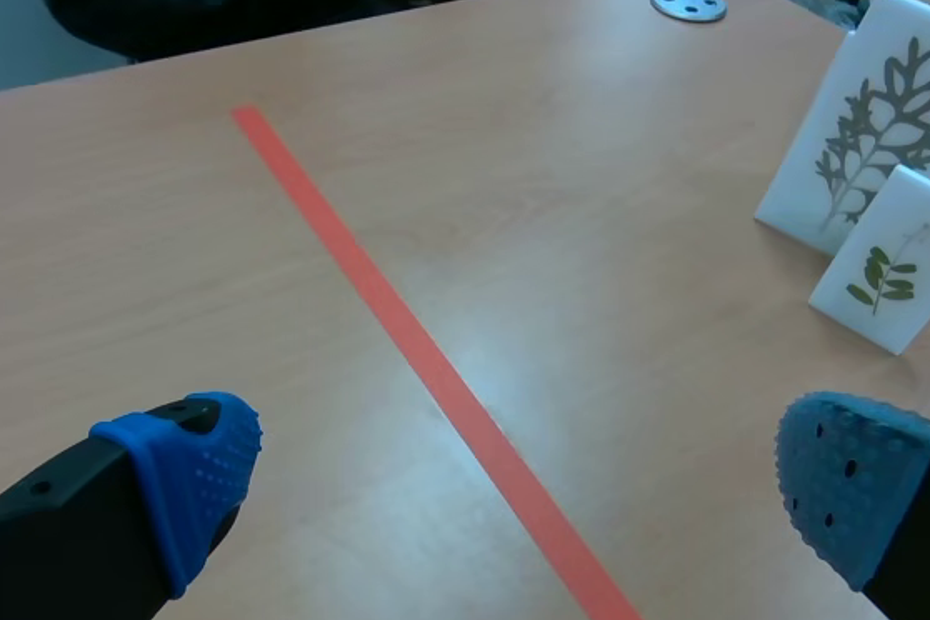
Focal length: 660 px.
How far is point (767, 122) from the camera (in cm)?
51.4
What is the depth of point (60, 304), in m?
0.356
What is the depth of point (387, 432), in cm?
32.4
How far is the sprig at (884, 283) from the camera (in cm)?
36.7
